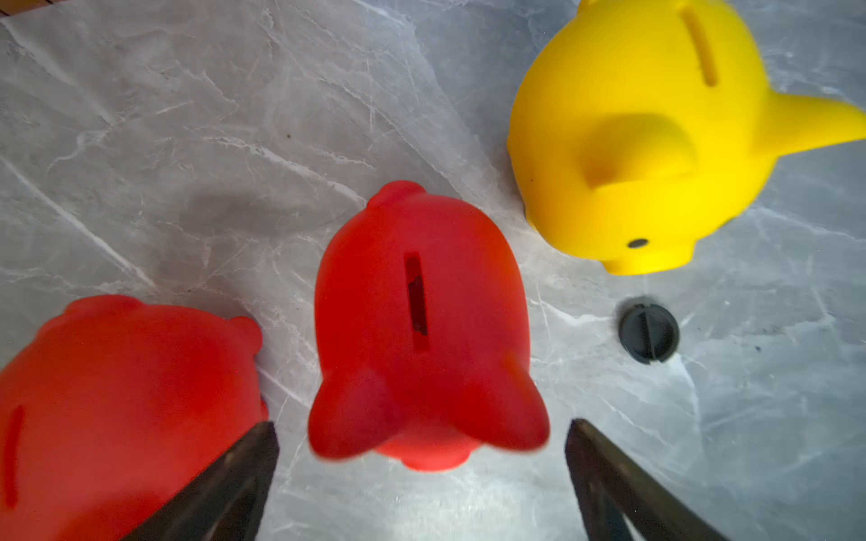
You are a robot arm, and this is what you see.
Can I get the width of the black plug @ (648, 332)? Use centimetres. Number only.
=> 3.6
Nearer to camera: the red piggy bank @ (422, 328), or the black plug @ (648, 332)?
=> red piggy bank
